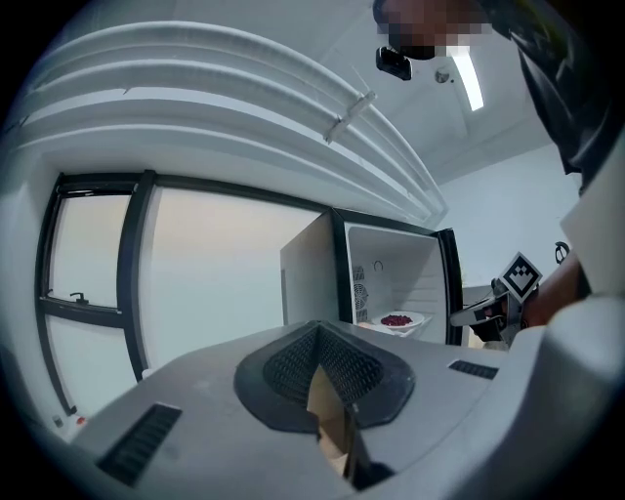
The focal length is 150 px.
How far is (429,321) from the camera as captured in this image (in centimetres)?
37.3

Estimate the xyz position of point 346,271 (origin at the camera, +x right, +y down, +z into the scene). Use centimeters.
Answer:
(4.4, 3.1, 20.1)

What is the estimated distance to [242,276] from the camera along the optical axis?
0.864 meters

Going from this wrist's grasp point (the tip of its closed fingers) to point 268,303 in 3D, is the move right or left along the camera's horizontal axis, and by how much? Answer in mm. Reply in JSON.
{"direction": "left", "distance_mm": 309}

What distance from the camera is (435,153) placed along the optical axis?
5.576ft

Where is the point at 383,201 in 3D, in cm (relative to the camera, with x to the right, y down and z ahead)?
(75.0, -52.7, 148.3)

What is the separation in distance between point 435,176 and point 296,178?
2703mm

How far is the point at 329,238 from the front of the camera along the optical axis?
21.2cm

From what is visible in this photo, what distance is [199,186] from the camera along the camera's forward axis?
78.1 centimetres

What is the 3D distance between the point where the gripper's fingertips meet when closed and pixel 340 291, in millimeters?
87

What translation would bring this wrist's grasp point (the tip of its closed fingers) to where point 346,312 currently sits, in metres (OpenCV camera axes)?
(0.035, 0.031, 0.080)

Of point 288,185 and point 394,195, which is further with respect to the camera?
point 394,195

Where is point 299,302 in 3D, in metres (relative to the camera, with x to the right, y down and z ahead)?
(-0.034, 0.119, 0.324)

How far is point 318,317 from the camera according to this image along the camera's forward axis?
0.237 m

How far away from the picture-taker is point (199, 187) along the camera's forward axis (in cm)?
78.6

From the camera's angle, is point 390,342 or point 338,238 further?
point 338,238

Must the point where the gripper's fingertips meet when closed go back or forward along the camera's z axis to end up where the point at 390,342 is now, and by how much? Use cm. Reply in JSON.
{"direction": "back", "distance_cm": 3.9}

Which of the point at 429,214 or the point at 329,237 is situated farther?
the point at 429,214

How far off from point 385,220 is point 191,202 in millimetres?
1093

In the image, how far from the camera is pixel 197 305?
0.688 metres

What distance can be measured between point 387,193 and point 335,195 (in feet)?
2.470

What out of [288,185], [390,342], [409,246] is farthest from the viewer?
[288,185]

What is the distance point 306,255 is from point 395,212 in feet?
5.729

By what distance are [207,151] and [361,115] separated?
889 mm

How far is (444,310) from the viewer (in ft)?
1.110

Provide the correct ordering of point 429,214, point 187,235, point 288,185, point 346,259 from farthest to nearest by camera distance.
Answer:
1. point 429,214
2. point 288,185
3. point 187,235
4. point 346,259

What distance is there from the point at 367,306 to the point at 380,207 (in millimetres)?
1327
